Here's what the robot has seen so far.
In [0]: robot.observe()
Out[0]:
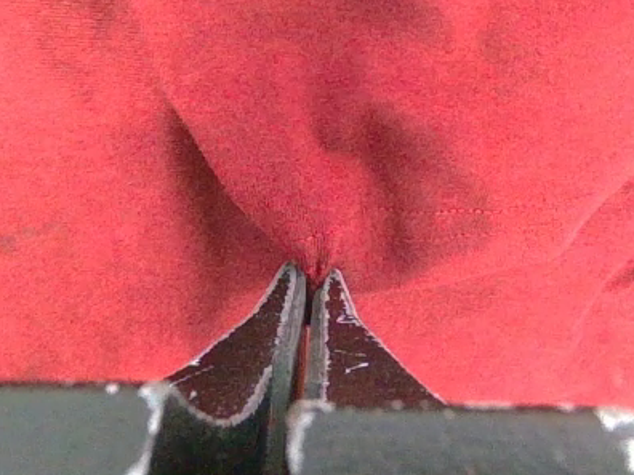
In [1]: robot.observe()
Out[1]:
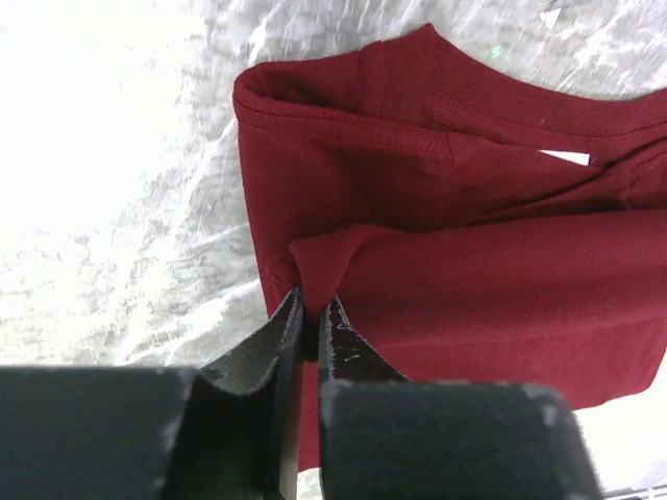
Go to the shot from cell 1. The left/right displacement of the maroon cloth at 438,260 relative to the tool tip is 4.9 cm right.
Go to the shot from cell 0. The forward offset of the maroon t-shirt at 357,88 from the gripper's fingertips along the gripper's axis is 3.6 cm.
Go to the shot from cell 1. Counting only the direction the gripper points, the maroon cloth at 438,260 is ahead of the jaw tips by 2.3 cm.
